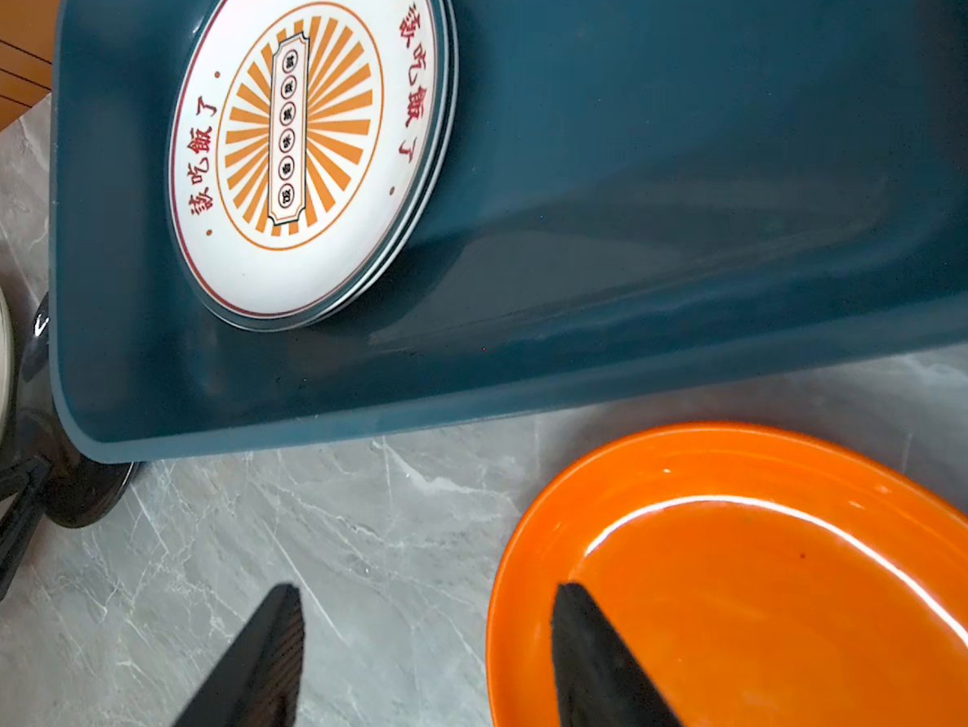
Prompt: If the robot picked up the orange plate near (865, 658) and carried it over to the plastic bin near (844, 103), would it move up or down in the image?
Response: Up

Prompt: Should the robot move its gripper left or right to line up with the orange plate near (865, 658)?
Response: Right

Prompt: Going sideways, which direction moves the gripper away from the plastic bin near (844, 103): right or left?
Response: Left

